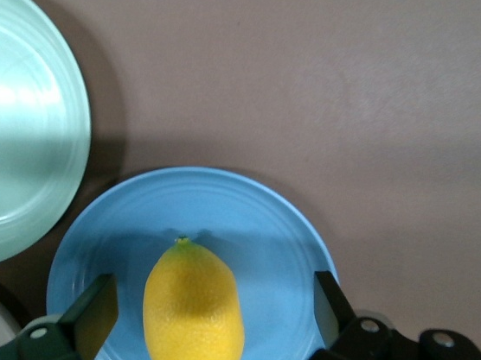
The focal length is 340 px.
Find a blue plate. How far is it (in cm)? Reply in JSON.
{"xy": [245, 205], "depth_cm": 22.4}
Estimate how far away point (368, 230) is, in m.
0.238
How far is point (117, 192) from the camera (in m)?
0.214
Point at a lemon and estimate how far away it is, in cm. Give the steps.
Pixel: (193, 302)
Endpoints: (144, 298), (238, 298)
Size in the image = 238 − 144 = 94 px
Real size ≈ 5.5 cm
Depth = focal length × real size ÷ size in the image = 340 × 5.5 ÷ 94 = 19.9 cm
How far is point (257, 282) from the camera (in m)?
0.235
